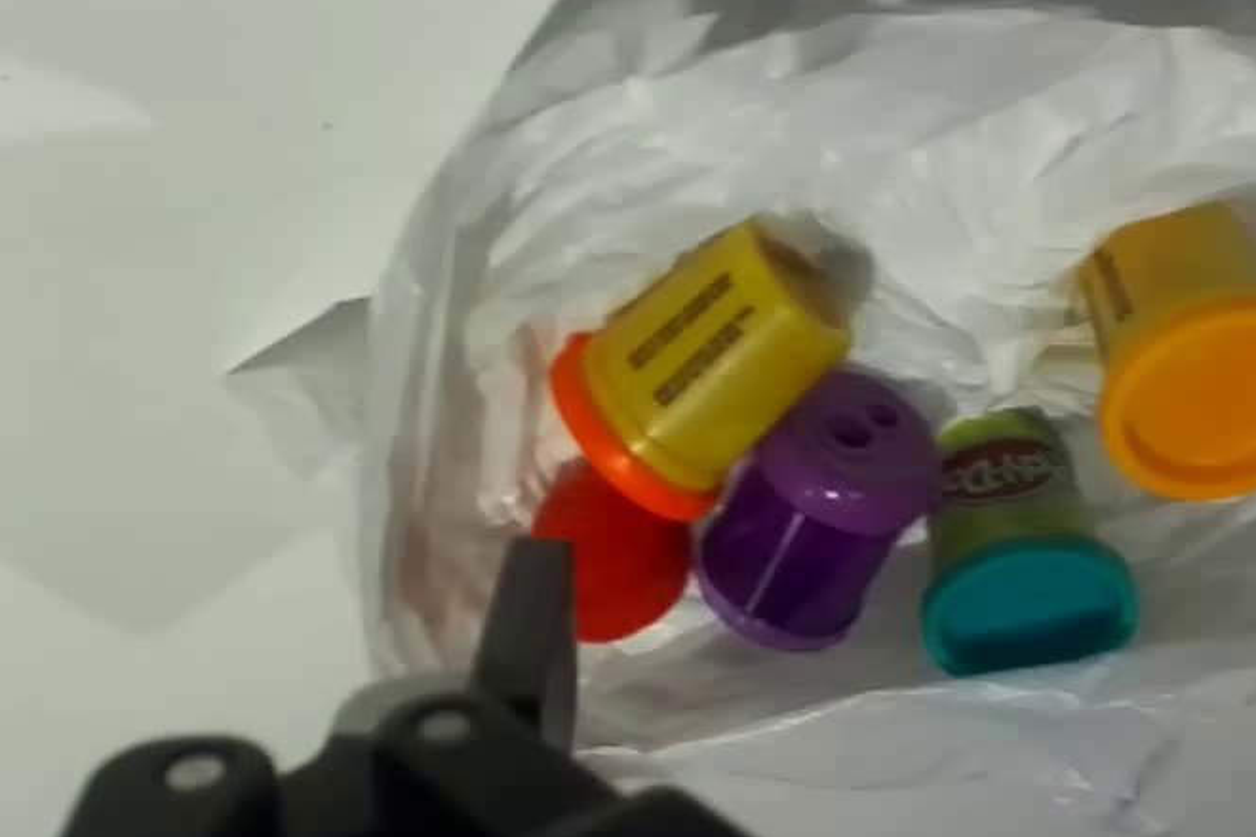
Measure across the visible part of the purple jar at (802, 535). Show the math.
Physical size ~ 7.2 cm
Endpoints: (739, 632), (899, 389)
Size in the image = sqrt((899 - 739)**2 + (632 - 389)**2) = 291 px
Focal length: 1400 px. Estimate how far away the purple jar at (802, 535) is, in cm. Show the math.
Depth = focal length * physical size / size in the image = 1400 * 7.2 / 291 = 34.6 cm
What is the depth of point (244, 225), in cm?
32.0
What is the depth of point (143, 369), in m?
0.347
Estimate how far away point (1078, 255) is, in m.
0.319
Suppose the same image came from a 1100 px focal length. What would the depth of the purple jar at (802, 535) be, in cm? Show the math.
Depth = focal length * physical size / size in the image = 1100 * 7.2 / 291 = 27.2 cm
